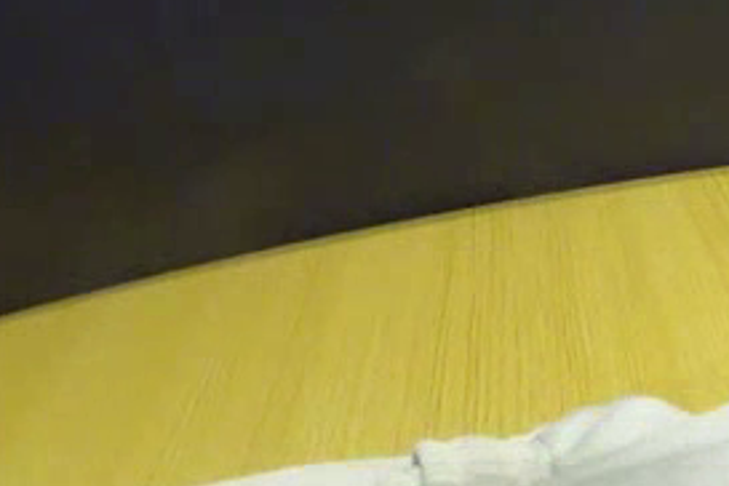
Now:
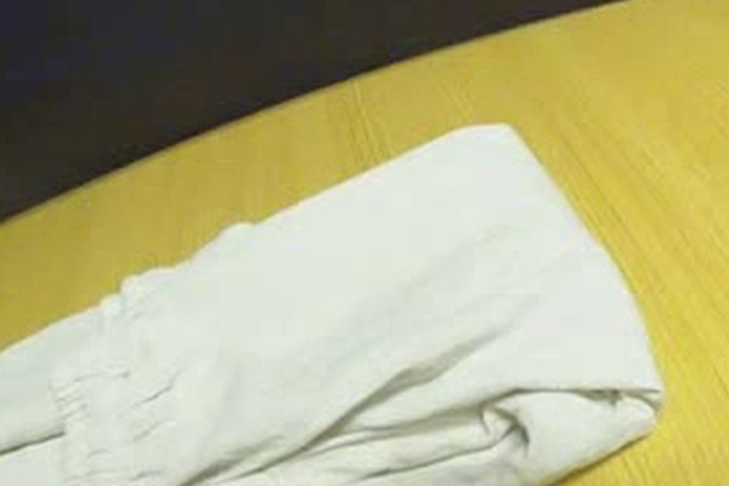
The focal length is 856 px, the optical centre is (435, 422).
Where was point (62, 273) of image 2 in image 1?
[286, 369]
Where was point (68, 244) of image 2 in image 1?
[297, 323]
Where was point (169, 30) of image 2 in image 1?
[511, 44]
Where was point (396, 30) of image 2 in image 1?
out of view
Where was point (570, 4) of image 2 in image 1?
out of view
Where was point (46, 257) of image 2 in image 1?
[262, 336]
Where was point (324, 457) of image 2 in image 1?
out of view
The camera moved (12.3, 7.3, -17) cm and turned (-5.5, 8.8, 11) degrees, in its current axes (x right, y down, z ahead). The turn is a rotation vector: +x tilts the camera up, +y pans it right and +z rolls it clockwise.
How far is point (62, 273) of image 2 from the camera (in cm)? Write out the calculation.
In image 1: (286, 369)
Lens distortion: too large to triangulate
Depth by eye ≈ 55.6 cm
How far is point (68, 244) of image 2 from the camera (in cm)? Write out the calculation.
In image 1: (297, 323)
Lens distortion: too large to triangulate
Depth by eye ≈ 58.2 cm
